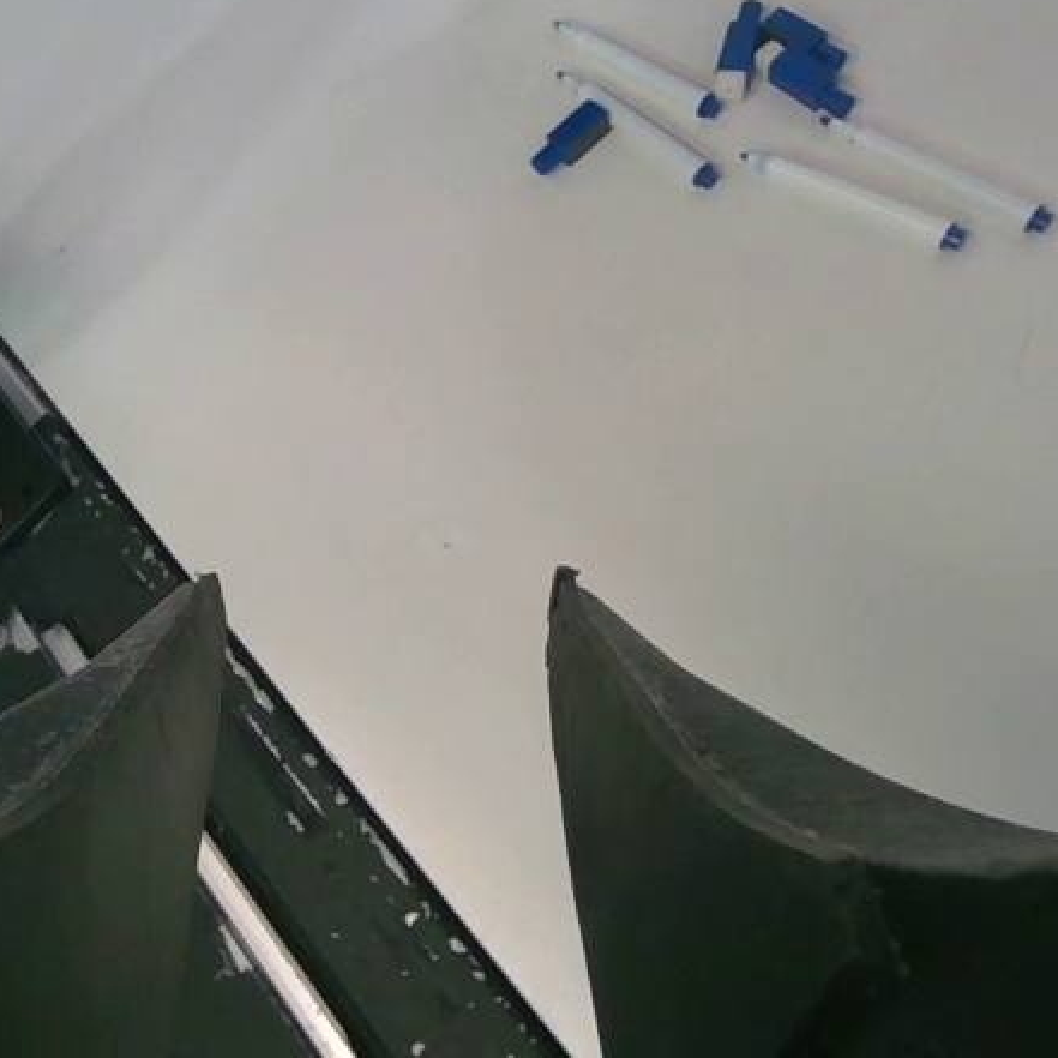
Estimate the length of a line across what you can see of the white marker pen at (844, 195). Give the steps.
True span ≈ 8.4 cm
Opposite edges: (742, 156), (964, 242)
Span in pixels = sqrt((964 - 742)^2 + (242 - 156)^2) = 238 px
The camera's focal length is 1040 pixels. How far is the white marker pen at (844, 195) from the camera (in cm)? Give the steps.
Depth = focal length * true span / span in pixels = 1040 * 8.4 / 238 = 36.7 cm
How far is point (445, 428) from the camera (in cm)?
39.9
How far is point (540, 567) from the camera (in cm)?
36.8
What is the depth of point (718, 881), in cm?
7.3
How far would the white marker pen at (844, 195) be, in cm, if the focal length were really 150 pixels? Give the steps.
Depth = focal length * true span / span in pixels = 150 * 8.4 / 238 = 5.3 cm
